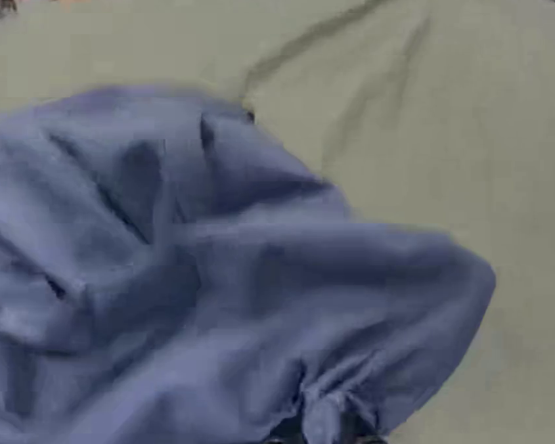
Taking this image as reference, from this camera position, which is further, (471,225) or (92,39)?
(92,39)

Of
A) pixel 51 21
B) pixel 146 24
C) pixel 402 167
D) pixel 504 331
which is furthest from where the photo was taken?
pixel 51 21

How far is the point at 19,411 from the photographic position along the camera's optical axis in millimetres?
117

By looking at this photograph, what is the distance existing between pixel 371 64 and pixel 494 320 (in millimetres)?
245

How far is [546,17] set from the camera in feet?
1.46

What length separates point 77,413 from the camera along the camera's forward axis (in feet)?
0.38

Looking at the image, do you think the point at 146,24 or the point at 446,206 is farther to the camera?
the point at 146,24

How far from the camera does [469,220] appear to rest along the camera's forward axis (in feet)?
0.58

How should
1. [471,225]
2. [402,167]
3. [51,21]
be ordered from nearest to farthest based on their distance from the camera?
[471,225]
[402,167]
[51,21]

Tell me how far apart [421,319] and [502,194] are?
11.4cm

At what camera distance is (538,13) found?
0.46 m

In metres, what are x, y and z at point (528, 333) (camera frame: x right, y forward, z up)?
(0.109, 0.132, -0.047)

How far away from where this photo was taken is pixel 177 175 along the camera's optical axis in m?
0.17

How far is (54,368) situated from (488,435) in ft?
0.56

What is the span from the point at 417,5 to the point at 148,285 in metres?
0.50

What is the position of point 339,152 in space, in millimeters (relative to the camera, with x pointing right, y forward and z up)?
(36, 220, 42)

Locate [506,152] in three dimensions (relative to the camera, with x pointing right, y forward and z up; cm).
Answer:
(14.7, 21.0, 4.9)

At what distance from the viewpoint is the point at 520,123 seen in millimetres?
233

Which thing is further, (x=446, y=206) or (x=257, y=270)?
(x=446, y=206)

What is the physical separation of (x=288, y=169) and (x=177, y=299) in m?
0.07

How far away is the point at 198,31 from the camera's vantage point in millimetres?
401

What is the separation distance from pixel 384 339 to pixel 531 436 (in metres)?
0.07

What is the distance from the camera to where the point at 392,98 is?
0.26 m
